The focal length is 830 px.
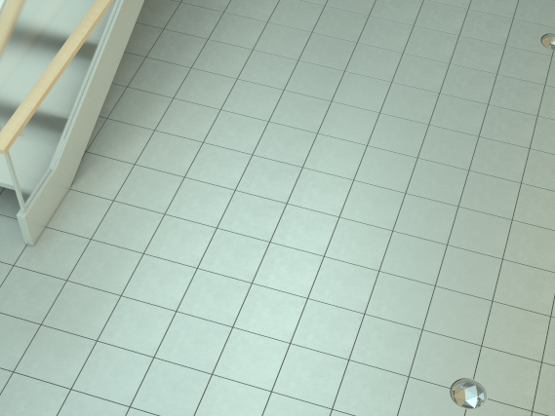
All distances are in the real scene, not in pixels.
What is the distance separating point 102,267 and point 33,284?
1.28 ft

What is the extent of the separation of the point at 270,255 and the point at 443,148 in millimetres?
1412

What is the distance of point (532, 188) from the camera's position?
5267 millimetres

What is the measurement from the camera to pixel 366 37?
625 cm

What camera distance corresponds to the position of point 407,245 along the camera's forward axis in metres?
4.90

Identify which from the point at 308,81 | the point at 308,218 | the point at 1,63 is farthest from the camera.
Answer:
the point at 308,81

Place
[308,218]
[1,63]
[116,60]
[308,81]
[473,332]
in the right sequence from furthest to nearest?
[308,81], [116,60], [308,218], [473,332], [1,63]

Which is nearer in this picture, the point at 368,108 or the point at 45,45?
the point at 45,45

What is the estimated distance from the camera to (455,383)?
13.9 ft

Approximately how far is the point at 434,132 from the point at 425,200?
600 mm

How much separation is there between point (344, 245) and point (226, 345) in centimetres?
97

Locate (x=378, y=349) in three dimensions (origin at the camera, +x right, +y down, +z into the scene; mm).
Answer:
(538, 733, 4367)

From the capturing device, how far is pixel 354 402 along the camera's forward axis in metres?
4.12

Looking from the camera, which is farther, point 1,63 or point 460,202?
point 460,202

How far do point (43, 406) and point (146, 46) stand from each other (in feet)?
9.50

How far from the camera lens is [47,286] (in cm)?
458

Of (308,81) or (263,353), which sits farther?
(308,81)

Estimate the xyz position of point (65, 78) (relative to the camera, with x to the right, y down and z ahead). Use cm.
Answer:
(-116, -67, 487)

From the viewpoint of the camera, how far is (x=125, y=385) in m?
4.14

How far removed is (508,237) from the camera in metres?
4.98

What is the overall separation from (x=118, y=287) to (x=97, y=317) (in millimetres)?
227

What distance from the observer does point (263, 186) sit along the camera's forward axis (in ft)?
17.0

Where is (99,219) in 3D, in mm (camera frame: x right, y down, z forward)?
(-1029, 74, 4945)
